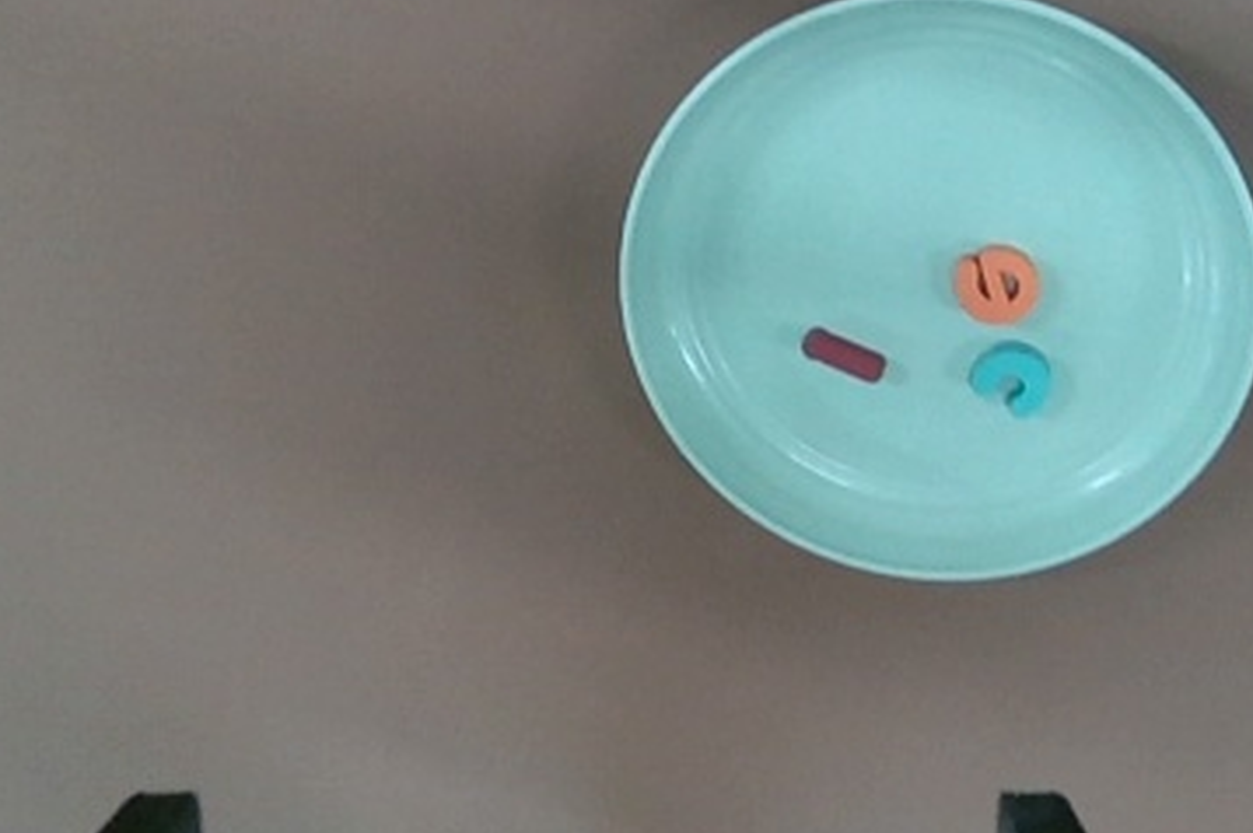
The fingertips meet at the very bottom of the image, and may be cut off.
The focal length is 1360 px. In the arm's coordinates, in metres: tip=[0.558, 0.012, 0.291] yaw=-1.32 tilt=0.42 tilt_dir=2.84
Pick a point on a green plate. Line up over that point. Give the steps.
Green plate: at (894, 134)
Going straight down, the gripper lands at: (868, 113)
Error right in the picture ~ 0.008 m
Error up in the picture ~ -0.006 m
Picture right, in the arm's axes = (cos(yaw), sin(yaw)) = (cos(-1.32), sin(-1.32)) = (0.248, -0.969)
Picture up, in the arm's axes = (-sin(yaw), cos(yaw)) = (0.969, 0.248)
Move = error right * picture right + error up * picture up = 0.008 * (0.248, -0.969) + (-0.006) * (0.969, 0.248) = (-0.004, -0.009) m
New position = tip + move = (0.558, 0.012) + (-0.004, -0.009) = (0.554, 0.003) m
Distance to move = sqrt((-0.004)**2 + (-0.009)**2) = 0.010 m
Lined up already (within 0.02 m)? 0.010 < 0.02, so yes
